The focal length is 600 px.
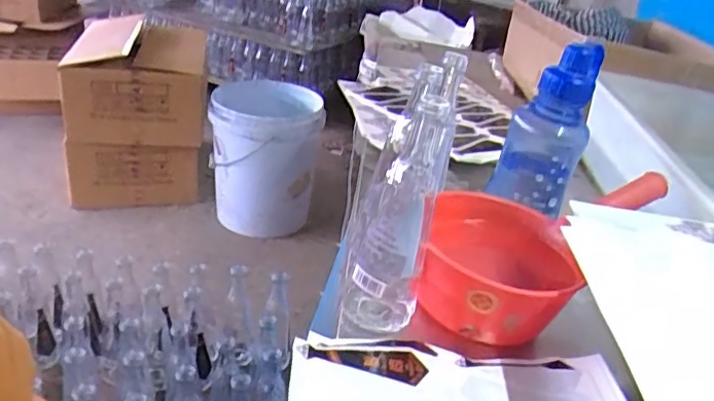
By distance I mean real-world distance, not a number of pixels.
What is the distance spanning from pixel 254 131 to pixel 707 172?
3.619 feet

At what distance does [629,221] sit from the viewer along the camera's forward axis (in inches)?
23.97

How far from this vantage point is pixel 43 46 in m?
2.378

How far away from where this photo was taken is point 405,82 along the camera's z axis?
1.194 metres

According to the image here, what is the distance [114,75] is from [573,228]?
1.383m

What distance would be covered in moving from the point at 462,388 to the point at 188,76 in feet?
4.859

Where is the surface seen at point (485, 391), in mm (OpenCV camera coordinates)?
(109, 162, 505)

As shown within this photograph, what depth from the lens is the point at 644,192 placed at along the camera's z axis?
2.258 ft

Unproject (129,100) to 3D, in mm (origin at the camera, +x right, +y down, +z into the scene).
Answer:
(-608, -268, 1589)

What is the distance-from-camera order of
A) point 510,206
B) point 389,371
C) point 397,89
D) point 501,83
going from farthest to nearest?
point 501,83 > point 397,89 > point 510,206 > point 389,371

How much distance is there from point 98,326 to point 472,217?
0.802 meters

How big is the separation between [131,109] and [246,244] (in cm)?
53.3

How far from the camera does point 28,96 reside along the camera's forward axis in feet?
7.140

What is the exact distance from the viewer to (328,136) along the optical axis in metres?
2.550

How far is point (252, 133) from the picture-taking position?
1.676 metres

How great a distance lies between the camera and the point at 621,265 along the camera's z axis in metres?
0.563

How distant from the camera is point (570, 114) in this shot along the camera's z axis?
0.691 m

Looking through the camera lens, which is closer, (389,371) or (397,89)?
(389,371)

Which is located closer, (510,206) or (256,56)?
(510,206)

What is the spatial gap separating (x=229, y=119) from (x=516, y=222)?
1.144 metres

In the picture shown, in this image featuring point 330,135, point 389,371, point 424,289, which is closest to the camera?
point 389,371

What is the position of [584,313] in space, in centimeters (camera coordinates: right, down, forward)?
(26.6, 13.1, 69.4)

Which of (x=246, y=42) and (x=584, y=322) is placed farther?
(x=246, y=42)
